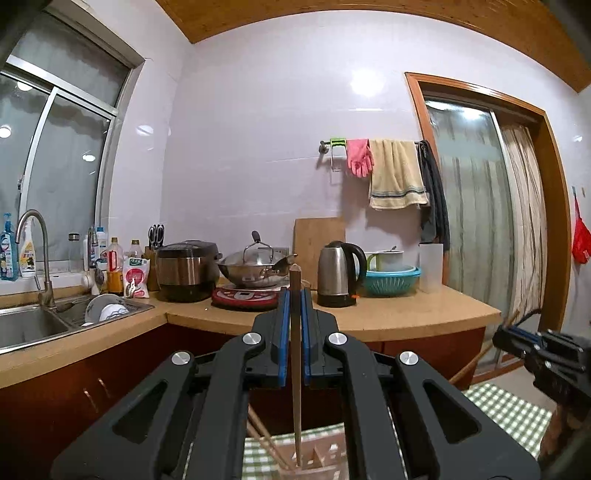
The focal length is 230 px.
Operator: Guess how far point [137, 222] is from the lens.
Robot: 1.177 metres
Operator: quick check: point [337, 246] or point [465, 217] closer to cam?
Robot: point [337, 246]
Operator: Work out whether point [268, 130] or point [420, 236] is the more distant one.
Robot: point [268, 130]
Operator: What distance is point [108, 237] from the camera at?
Robot: 0.942 metres
Operator: Range to point [333, 179]?
Robot: 1.166 metres
Operator: distance from point [465, 217] to point [137, 222]?
Robot: 2.171 metres
